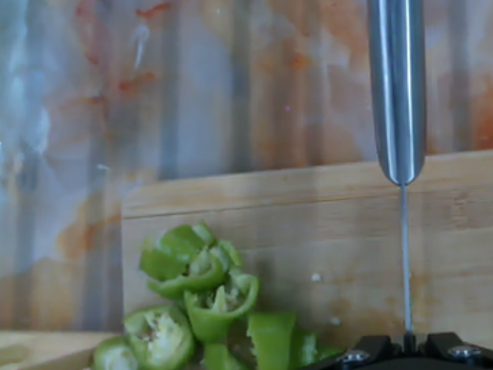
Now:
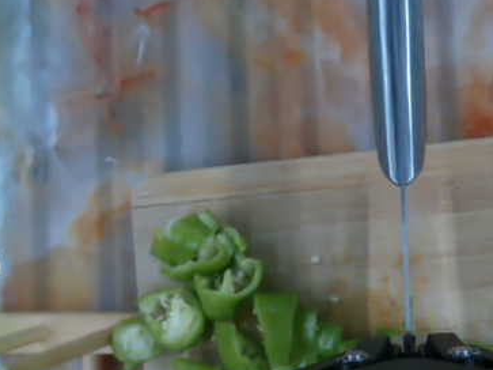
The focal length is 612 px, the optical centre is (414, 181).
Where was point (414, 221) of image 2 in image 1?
[423, 236]
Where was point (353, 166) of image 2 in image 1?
[358, 177]
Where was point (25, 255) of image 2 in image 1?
[7, 267]
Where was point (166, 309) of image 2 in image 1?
[153, 329]
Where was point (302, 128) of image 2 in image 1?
[305, 136]
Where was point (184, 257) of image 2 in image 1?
[174, 272]
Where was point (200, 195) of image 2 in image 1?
[195, 205]
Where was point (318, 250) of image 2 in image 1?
[319, 268]
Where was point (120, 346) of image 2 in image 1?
[101, 368]
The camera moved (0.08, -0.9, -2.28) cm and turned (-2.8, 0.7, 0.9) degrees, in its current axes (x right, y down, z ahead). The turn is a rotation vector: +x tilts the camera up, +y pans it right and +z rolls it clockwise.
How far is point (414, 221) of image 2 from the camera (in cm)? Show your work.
Same point in image 1: (423, 236)
Lens distortion: small
Corrected for the turn = (423, 236) rotated by (2.8, -0.7, -0.9) degrees = (416, 206)
Shift in y = 206 - 221 = -15 px
Pixels from centre = 206 - 181 = 25 px
Depth = (focal length * move down - pixels from centre * move ahead) / shift = (612 * (-0.9) - 25 * (-2.28)) / (-15) = (-550.8 - (-57)) / (-15) = -493.8 / (-15) = 32.9 cm
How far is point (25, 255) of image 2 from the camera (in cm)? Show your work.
Same point in image 1: (7, 267)
Lens distortion: small
Corrected for the turn = (7, 267) rotated by (2.8, -0.7, -0.9) degrees = (0, 244)
Shift in x = 0 - 25 = -25 px
Pixels from centre = 0 - 414 = -414 px
Depth = (focal length * move right - pixels from centre * move ahead) / shift = (612 * 0.08 - (-414) * (-2.28)) / (-25) = (48.96 - 943.92) / (-25) = -894.96 / (-25) = 35.8 cm
